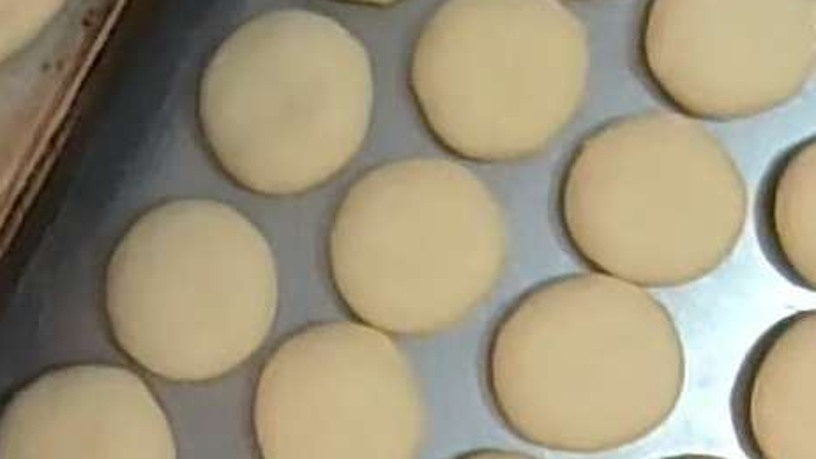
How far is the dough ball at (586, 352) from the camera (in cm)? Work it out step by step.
Endpoints: (488, 363), (684, 363)
Actual size ≈ 7.5 cm
Size in the image = 684 - 488 = 196 px
Focal length ≈ 1340 px
Depth = focal length × actual size / size in the image = 1340 × 7.5 / 196 = 51.3 cm
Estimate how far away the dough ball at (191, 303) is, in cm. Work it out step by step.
Endpoints: (191, 200), (191, 383)
Actual size ≈ 7.0 cm
Size in the image = 383 - 200 = 183 px
Depth = focal length × actual size / size in the image = 1340 × 7.0 / 183 = 51.3 cm
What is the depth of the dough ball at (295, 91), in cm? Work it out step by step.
Endpoints: (284, 10), (284, 196)
Actual size ≈ 7.2 cm
Size in the image = 196 - 10 = 186 px
Depth = focal length × actual size / size in the image = 1340 × 7.2 / 186 = 51.9 cm
